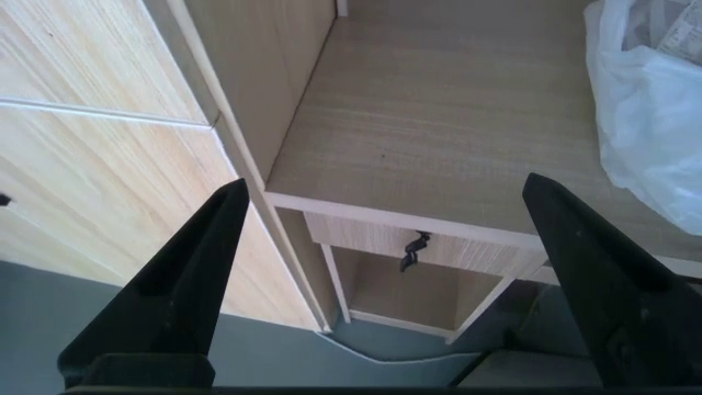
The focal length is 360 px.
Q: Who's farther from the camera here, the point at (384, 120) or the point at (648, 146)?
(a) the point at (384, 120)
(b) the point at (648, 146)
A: a
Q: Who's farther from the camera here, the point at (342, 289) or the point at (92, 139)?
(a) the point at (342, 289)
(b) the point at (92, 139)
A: a
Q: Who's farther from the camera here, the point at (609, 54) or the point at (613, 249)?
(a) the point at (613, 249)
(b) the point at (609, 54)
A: b
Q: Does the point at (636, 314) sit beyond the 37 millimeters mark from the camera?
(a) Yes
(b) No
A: a
